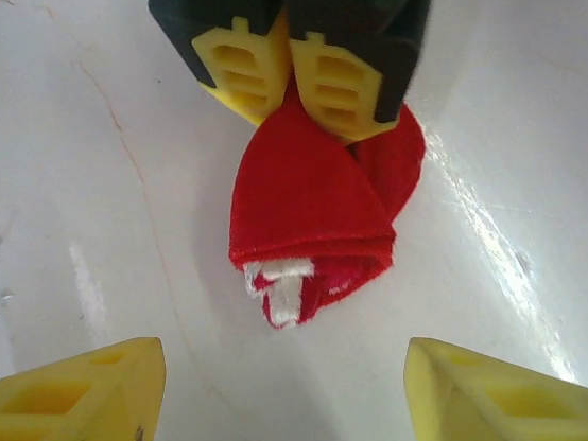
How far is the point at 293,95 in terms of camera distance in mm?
115

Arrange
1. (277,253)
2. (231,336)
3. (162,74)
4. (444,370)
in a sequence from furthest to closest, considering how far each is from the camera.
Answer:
1. (162,74)
2. (231,336)
3. (277,253)
4. (444,370)

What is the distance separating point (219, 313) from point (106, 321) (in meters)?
0.037

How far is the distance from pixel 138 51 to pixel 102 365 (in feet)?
0.437

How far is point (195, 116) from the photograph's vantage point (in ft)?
0.514

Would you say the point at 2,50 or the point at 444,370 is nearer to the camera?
the point at 444,370

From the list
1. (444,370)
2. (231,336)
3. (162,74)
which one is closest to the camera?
(444,370)

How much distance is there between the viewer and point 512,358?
13.4 cm

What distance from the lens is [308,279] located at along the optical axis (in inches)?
4.68

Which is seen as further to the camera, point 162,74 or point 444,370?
point 162,74

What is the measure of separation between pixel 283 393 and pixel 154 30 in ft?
0.486

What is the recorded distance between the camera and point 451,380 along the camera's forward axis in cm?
7.3

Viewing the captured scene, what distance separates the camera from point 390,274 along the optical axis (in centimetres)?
14.1

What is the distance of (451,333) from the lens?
13.6 cm

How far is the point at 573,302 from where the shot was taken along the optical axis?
0.140m

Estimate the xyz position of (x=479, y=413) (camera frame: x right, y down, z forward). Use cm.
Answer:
(2.8, 2.9, 6.3)

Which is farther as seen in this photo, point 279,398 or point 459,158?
point 459,158

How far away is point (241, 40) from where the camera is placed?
0.086 metres

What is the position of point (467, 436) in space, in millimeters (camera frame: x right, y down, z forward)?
(27, 34, 66)

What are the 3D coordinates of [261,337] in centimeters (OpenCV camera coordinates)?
(-1.0, 3.7, 13.4)

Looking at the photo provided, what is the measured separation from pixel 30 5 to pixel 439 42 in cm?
17.3

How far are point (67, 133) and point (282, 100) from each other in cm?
9.2

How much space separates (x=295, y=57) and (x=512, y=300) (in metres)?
0.108
